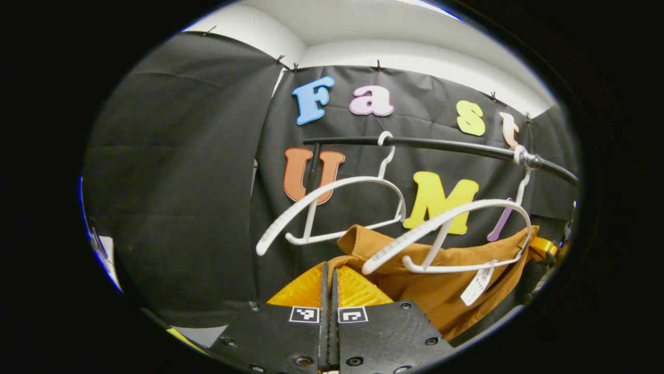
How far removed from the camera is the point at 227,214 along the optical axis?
2.256ft

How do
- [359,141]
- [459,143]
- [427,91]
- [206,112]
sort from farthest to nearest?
[427,91]
[206,112]
[359,141]
[459,143]

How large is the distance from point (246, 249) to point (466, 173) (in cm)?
120.4

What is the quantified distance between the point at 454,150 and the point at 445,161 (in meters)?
0.559

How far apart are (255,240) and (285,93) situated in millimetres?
991

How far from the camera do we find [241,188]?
2.438ft

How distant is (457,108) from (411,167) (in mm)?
479

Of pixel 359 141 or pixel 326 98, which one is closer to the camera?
pixel 359 141

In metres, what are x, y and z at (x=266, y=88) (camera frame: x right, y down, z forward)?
(-0.382, -0.647, 0.711)

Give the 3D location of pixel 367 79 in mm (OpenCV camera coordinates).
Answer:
(177, -690, 720)

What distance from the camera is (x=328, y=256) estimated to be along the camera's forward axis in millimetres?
763

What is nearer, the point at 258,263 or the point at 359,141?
the point at 359,141

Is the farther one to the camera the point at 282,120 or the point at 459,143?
the point at 282,120

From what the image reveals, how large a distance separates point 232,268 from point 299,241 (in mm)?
862

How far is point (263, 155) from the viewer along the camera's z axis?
2.677 feet

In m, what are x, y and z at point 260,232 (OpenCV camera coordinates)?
(-0.430, 0.275, 0.872)

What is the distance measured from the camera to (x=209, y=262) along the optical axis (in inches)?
23.30

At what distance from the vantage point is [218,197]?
63.6 cm

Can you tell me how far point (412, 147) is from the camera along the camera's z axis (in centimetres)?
22.9

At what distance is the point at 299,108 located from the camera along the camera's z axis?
0.801 m

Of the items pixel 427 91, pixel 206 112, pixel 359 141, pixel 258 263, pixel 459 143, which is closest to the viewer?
pixel 459 143

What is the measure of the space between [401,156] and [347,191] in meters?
0.298

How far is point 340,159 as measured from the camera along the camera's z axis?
746mm
